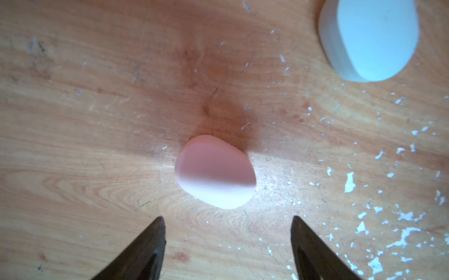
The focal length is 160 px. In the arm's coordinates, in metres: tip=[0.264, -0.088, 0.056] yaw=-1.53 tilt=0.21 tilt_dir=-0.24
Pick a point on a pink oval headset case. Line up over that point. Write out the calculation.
Pink oval headset case: at (215, 172)
Where the gripper would land: (225, 204)
Gap right in the image ≈ -0.007 m
Gap up in the image ≈ 0.023 m
Image right, in the arm's axes = (cos(yaw), sin(yaw)) = (cos(-1.53), sin(-1.53)) = (0.041, -0.999)
Image up, in the arm's axes = (-sin(yaw), cos(yaw)) = (0.999, 0.041)
Move = gap right * image right + gap up * image up = -0.007 * (0.041, -0.999) + 0.023 * (0.999, 0.041) = (0.023, 0.008) m
Target = tip + move = (0.264, -0.088) + (0.023, 0.008) = (0.287, -0.080) m
Distance to move = sqrt(0.023^2 + 0.008^2) = 0.024 m
Lined up before the move (within 0.02 m)? 0.024 >= 0.02, so no
